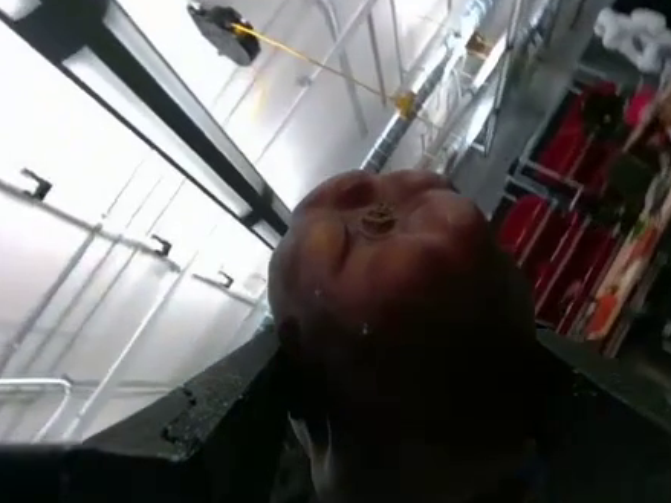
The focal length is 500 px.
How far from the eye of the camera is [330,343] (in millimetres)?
85

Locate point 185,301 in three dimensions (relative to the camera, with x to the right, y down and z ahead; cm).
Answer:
(-106.1, 36.0, 352.5)

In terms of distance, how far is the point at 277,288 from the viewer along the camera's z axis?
0.093m

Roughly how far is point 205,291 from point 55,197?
1406 millimetres

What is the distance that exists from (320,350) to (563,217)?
4.262 metres

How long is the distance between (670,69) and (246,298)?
3406 millimetres

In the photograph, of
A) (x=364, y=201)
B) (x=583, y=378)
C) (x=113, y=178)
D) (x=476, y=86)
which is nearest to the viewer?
(x=583, y=378)

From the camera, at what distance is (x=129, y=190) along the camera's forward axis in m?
2.744

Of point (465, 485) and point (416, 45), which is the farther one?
point (416, 45)

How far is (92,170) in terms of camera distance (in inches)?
98.68

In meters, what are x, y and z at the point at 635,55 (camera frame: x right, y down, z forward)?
(1.869, -1.220, 2.990)

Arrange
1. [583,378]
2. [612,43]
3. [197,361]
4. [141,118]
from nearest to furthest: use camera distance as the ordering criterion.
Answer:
[583,378], [141,118], [612,43], [197,361]

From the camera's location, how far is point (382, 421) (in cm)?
8.7

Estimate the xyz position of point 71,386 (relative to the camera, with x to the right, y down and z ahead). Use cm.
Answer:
(-158.2, 80.7, 297.1)

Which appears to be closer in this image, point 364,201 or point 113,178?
point 364,201

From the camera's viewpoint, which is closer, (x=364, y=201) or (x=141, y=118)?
(x=364, y=201)

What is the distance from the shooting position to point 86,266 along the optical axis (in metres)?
2.777

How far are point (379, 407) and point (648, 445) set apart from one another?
0.041 m

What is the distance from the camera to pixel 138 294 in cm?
323.2

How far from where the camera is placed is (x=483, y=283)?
84 mm

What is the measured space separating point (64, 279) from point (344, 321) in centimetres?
298.4

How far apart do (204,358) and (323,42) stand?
8.679ft

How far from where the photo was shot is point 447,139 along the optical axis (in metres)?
4.737
